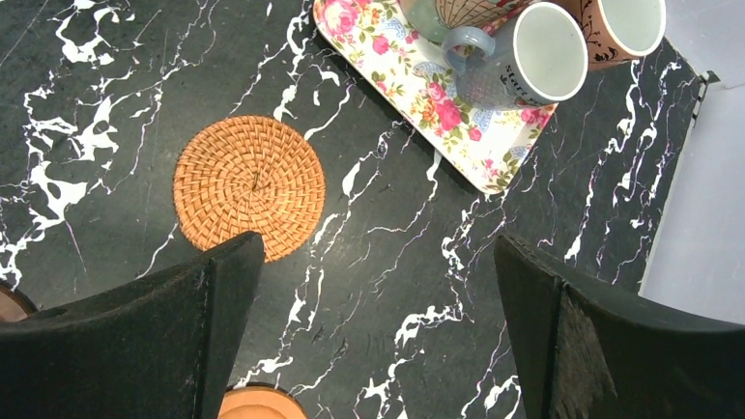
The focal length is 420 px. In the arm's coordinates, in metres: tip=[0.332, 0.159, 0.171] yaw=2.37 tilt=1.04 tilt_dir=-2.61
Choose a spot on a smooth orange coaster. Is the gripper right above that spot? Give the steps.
Smooth orange coaster: pixel (242, 399)
Going straight down, the gripper lands at: (289, 239)
Error right in the image ≈ -0.028 m
Error up in the image ≈ -0.102 m
Image right, in the arm's axes = (cos(yaw), sin(yaw)) = (cos(2.37), sin(2.37)) = (-0.717, 0.697)
Image up, in the arm's axes = (-sin(yaw), cos(yaw)) = (-0.697, -0.717)
Move = error right × image right + error up × image up = -0.028 × (-0.717, 0.697) + (-0.102) × (-0.697, -0.717) = (0.091, 0.054) m
Goal = tip + move = (0.332, 0.159) + (0.091, 0.054) = (0.423, 0.213) m
Length of the move = √(0.091² + 0.054²) = 0.106 m
Lined up (within 0.02 m)? 0.106 ≥ 0.02, so no
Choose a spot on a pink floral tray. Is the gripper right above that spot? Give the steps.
Pink floral tray: pixel (483, 138)
Going straight down, the gripper lands at: (289, 239)
Error right in the image ≈ 0.166 m
Error up in the image ≈ 0.088 m
Image right, in the arm's axes = (cos(yaw), sin(yaw)) = (cos(2.37), sin(2.37)) = (-0.717, 0.697)
Image up, in the arm's axes = (-sin(yaw), cos(yaw)) = (-0.697, -0.717)
Move = error right × image right + error up × image up = 0.166 × (-0.717, 0.697) + 0.088 × (-0.697, -0.717) = (-0.180, 0.053) m
Goal = tip + move = (0.332, 0.159) + (-0.180, 0.053) = (0.152, 0.212) m
Length of the move = √((-0.180)² + 0.053²) = 0.188 m
Lined up (within 0.02 m)? 0.188 ≥ 0.02, so no
